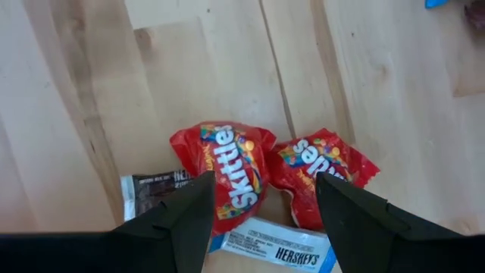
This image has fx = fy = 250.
**Question:** If this photo were flipped upside down, would the dark bar at (150, 190) appear above the blue-and-white bar at (280, 246)?
**Answer:** No.

**Question:** In a mirrored copy of this image, which would be further left, the dark bar at (150, 190) or the blue-and-white bar at (280, 246)?
**Answer:** The blue-and-white bar.

**Question:** The arm nudges the blue-and-white bar at (280, 246) directly toward the dark bar at (150, 190). In which image direction does the blue-and-white bar at (280, 246) move, left or right?
**Answer:** Left.

